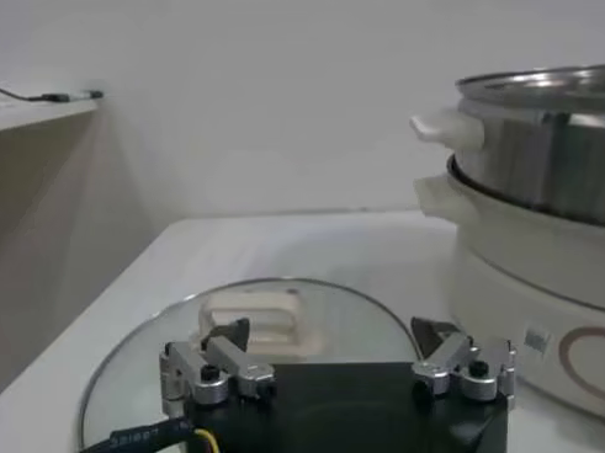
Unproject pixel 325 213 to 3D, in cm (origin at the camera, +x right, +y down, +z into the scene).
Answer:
(4.0, -2.2, 68.7)

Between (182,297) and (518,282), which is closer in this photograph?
(518,282)

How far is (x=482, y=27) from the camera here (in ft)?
1.861

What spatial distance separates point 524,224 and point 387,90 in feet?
1.312

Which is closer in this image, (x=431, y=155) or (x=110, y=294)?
(x=110, y=294)

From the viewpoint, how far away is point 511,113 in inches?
10.14

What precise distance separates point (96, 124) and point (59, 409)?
477mm

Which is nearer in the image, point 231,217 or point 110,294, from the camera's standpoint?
point 110,294

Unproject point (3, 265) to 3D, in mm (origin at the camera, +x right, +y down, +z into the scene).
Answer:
(-574, 75, 780)

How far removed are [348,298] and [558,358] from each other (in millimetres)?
210

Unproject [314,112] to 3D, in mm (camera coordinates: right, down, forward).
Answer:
(20, -177, 632)

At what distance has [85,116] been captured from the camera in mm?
660

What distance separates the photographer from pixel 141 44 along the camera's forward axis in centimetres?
61.3

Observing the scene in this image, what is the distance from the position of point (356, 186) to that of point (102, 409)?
0.479 metres

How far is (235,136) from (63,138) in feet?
0.953

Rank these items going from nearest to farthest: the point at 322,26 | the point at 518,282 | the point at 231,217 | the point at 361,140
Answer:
the point at 518,282 < the point at 322,26 < the point at 361,140 < the point at 231,217

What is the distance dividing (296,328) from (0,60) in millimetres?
655

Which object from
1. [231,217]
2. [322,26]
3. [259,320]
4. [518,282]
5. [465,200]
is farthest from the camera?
[231,217]

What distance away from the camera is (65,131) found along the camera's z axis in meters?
0.672

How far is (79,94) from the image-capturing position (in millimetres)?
627

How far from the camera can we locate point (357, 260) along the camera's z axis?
1.740 ft

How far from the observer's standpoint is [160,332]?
16.34 inches

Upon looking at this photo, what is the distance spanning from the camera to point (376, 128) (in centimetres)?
63.4
